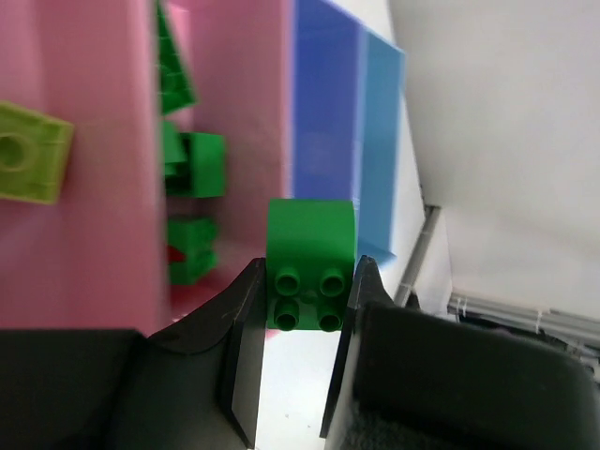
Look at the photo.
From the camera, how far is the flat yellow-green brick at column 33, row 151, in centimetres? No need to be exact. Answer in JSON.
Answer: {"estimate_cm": 13}
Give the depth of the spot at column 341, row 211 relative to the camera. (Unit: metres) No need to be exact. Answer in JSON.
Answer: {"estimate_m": 0.14}
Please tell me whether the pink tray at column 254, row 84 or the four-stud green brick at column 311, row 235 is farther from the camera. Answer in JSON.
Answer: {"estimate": "pink tray"}
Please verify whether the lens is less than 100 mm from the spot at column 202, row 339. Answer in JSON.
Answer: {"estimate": true}
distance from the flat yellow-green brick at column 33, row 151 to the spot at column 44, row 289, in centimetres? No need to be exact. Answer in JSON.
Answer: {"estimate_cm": 6}
